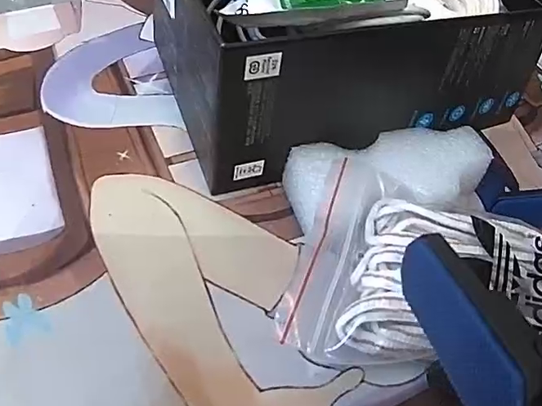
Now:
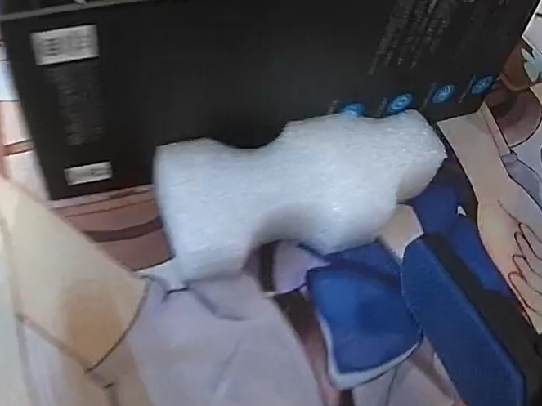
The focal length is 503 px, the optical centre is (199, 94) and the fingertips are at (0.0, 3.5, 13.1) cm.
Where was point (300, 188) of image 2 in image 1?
[394, 178]
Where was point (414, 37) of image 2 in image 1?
[469, 63]
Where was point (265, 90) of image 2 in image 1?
[370, 105]
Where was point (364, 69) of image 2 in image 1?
[436, 86]
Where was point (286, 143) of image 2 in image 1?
[380, 147]
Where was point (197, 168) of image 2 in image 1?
[320, 165]
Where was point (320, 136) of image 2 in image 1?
[403, 141]
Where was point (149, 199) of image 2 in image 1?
[283, 192]
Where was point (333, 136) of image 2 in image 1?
[412, 141]
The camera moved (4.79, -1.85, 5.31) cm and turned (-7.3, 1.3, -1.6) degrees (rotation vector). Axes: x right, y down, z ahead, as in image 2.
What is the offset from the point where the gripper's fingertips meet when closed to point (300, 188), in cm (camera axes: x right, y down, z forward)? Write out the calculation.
Match in image 1: (394, 178)
Lens distortion: too large to triangulate
Estimated depth ≈ 13.7 cm
Right of the camera = (x − centre x) × depth / focal length = (300 − 199) × 13.7 / 503 = 2.8 cm
Down from the camera = (y − centre y) × depth / focal length = (188 − 94) × 13.7 / 503 = 2.6 cm
Offset = (right, down, depth) − fingertips = (2.8, 2.6, 13.7) − (0.0, 3.5, 13.1) = (2.8, -0.9, 0.6) cm
Between the fingers? maybe
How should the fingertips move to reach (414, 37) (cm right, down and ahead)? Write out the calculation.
Match in image 1: (469, 63)
Lens distortion: too large to triangulate
Estimated depth ≈ 14.5 cm
Right of the camera ≈ 6.7 cm
Down from the camera ≈ -1.7 cm
Offset = (right, down, depth) − fingertips = (6.7, -1.7, 14.5) − (0.0, 3.5, 13.1) = (6.7, -5.2, 1.4) cm
Between the fingers? no
